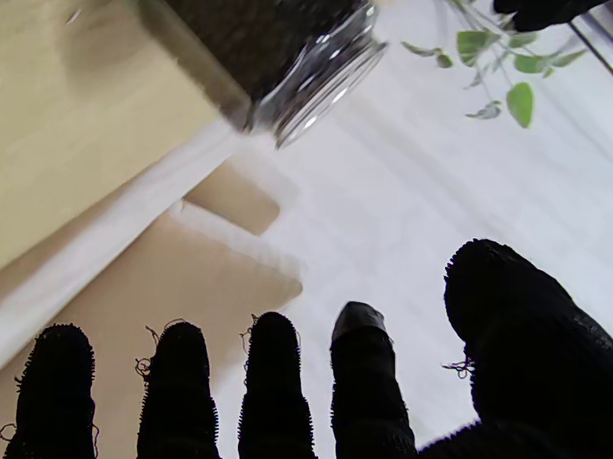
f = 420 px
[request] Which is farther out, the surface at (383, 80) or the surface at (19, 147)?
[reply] The surface at (383, 80).
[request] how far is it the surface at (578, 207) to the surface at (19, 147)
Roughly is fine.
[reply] About 96 centimeters.
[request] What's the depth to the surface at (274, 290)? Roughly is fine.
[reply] About 58 centimeters.
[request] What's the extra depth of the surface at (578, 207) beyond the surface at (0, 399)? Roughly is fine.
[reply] About 46 centimeters.
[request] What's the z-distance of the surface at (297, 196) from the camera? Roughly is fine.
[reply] About 65 centimeters.
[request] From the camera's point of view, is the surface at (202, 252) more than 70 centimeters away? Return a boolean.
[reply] False
